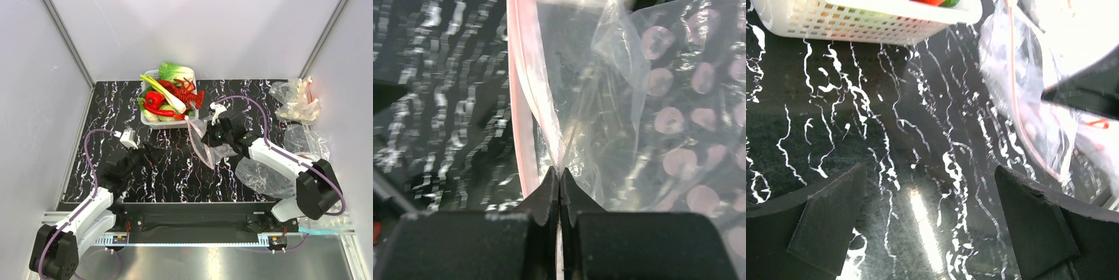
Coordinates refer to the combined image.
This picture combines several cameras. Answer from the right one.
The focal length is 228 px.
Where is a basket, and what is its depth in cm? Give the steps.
Location: (863, 20)
Endpoints: (762, 22), (977, 22)
Size in the image = 977 - 762 = 215 px
Actual size ≈ 23.0 cm
Distance = focal length · actual size / size in the image = 228 · 23.0 / 215 = 24.4 cm
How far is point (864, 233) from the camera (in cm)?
22.6
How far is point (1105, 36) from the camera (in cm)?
65.9
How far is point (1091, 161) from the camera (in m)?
0.60
